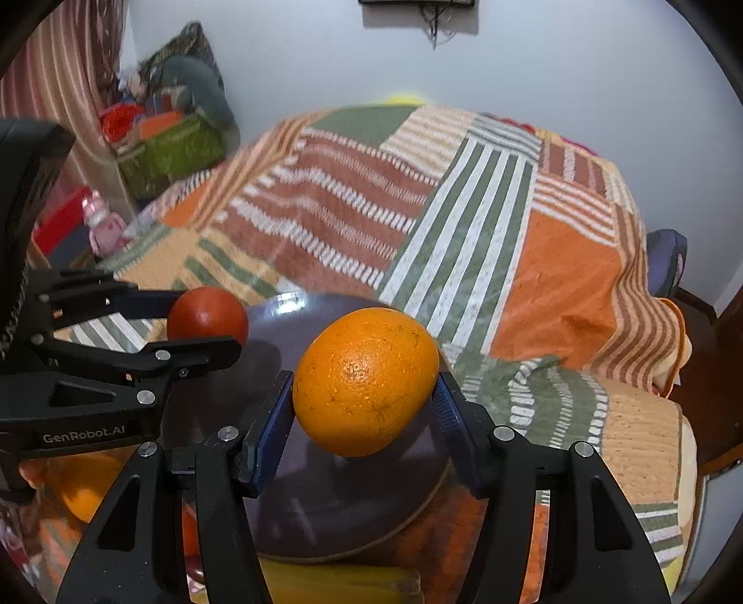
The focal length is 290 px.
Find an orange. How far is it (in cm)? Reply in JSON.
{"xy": [365, 378], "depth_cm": 9.0}
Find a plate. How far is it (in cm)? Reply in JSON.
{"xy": [326, 506], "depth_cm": 12.4}
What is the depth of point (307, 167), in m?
0.288
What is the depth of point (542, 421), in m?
0.142
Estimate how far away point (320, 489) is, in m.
0.133
